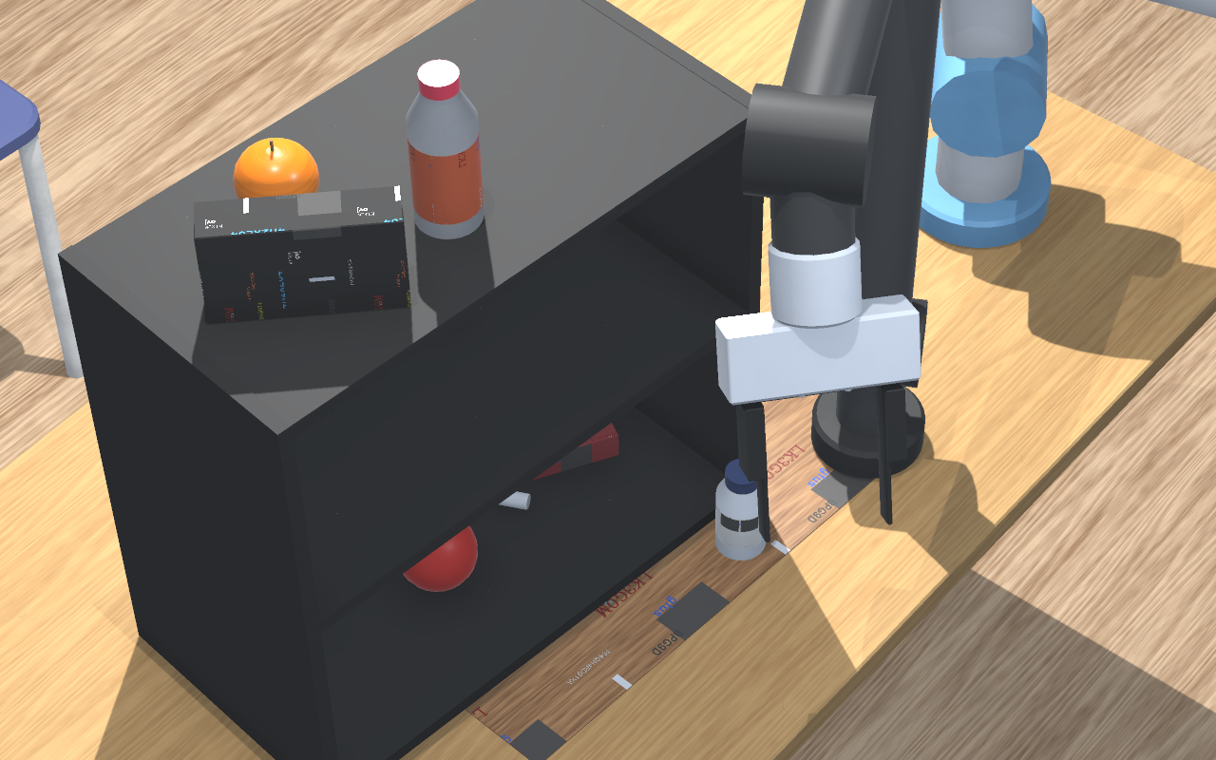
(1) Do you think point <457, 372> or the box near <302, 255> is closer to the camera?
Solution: box near <302, 255>
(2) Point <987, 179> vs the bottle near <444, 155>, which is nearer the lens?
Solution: bottle near <444, 155>
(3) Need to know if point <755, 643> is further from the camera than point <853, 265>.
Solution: yes
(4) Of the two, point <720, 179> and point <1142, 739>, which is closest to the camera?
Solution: point <720, 179>
